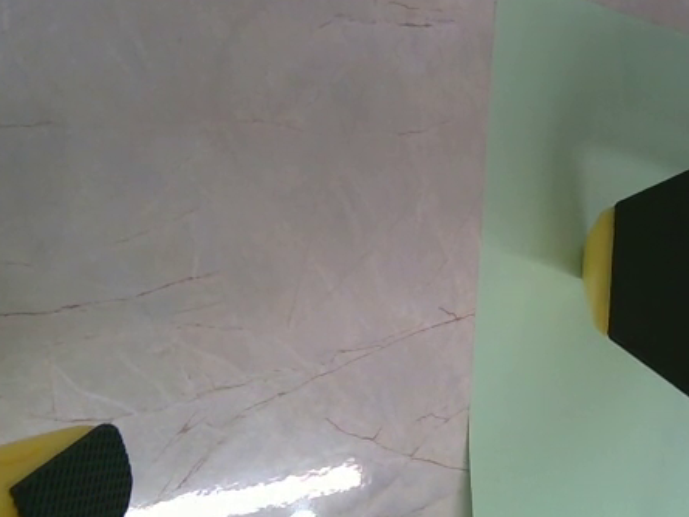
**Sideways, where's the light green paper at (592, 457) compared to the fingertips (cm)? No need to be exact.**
6 right

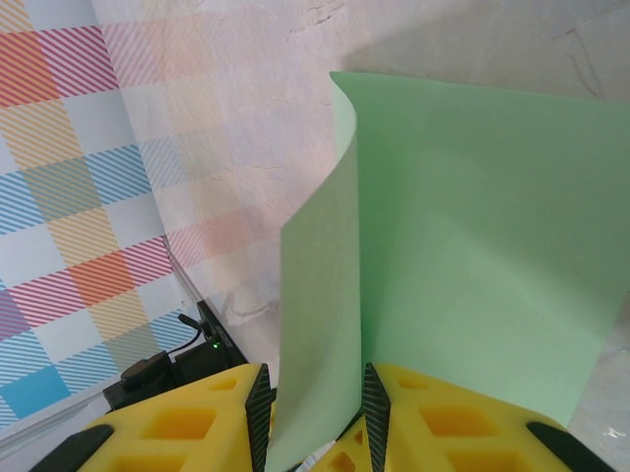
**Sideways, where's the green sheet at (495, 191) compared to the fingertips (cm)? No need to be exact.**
5 right

